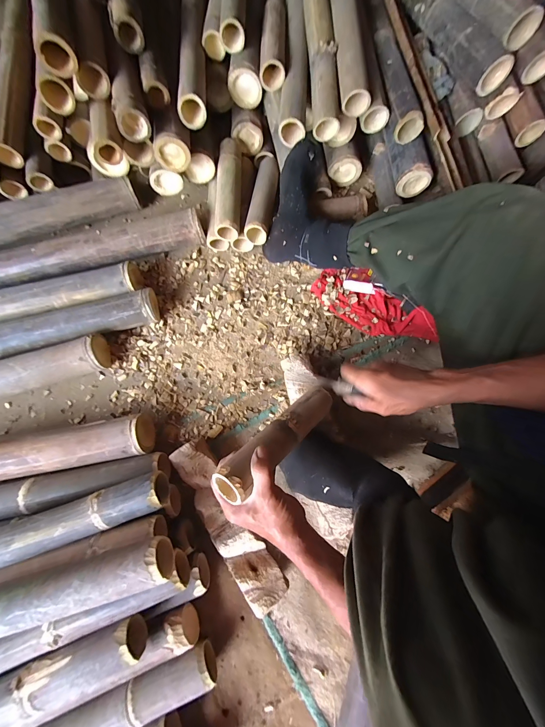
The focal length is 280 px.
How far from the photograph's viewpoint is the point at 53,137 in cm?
62.4

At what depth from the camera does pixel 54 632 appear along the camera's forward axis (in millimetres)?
411

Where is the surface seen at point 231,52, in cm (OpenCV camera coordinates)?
(-8.6, -65.4, 59.7)

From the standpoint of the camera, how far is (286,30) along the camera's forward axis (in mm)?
617

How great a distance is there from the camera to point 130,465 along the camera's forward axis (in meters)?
0.527

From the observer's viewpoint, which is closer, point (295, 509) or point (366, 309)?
point (295, 509)

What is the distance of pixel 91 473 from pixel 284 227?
62.3 centimetres

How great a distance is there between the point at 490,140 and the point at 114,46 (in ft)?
2.556

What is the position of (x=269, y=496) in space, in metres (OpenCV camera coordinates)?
(-0.004, 0.167, 0.356)

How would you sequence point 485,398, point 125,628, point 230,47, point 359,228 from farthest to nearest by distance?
point 230,47 → point 359,228 → point 125,628 → point 485,398

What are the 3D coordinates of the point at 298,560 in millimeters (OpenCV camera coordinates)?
(32, 239, 344)

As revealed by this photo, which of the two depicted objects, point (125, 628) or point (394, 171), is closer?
point (125, 628)

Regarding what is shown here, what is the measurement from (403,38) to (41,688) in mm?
1315

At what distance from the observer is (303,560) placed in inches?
13.44

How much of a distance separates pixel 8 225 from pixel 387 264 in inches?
32.04

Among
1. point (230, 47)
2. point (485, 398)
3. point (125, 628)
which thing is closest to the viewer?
point (485, 398)

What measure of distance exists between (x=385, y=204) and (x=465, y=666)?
75.6 centimetres

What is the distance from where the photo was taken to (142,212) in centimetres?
72.7

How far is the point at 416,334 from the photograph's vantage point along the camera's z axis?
0.607 meters

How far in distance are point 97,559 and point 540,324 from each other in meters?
0.699

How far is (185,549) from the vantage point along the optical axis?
0.486 meters

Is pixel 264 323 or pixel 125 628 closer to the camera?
pixel 125 628

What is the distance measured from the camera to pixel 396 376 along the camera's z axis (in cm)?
43.4
